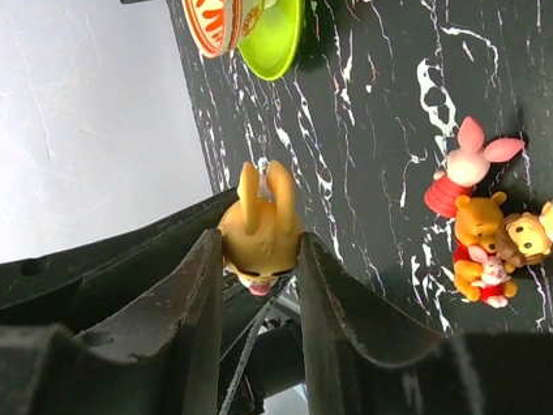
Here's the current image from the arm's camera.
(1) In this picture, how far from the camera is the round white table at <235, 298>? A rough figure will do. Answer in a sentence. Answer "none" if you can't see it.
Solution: none
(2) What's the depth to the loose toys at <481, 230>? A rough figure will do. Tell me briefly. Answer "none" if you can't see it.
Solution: 24 cm or so.
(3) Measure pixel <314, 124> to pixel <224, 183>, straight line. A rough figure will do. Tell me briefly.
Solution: About 31 cm apart.
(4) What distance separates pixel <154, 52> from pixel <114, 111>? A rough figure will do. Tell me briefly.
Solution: 11 cm
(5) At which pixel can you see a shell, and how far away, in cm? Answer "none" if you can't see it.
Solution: none
